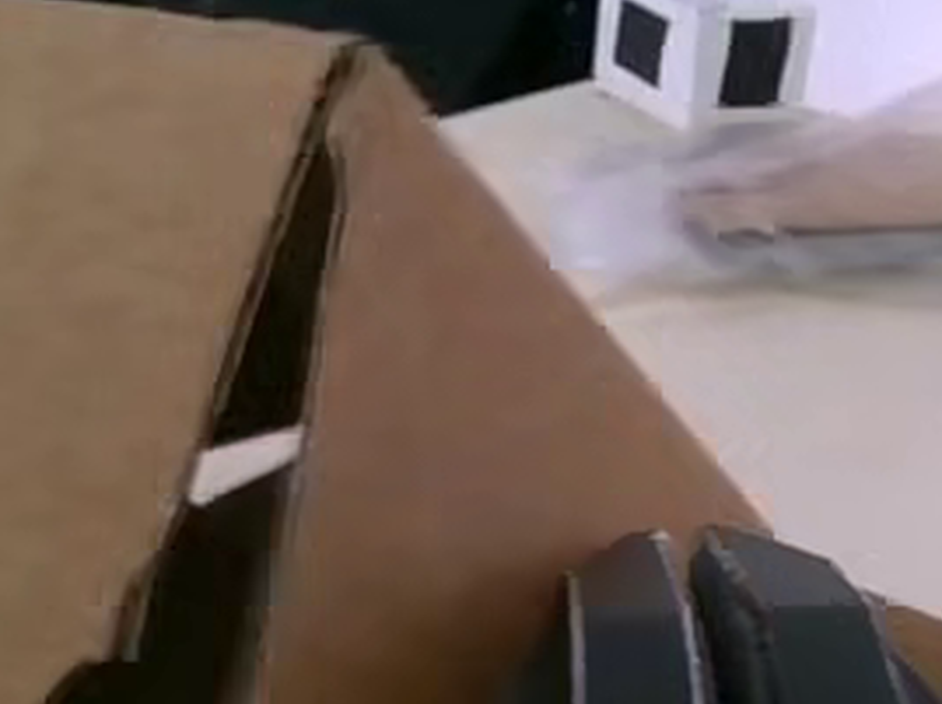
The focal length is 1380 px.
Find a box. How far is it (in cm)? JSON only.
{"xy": [702, 50], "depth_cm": 78.1}
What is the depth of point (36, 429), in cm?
9.8
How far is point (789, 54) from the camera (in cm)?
81.5
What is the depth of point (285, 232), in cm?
9.0
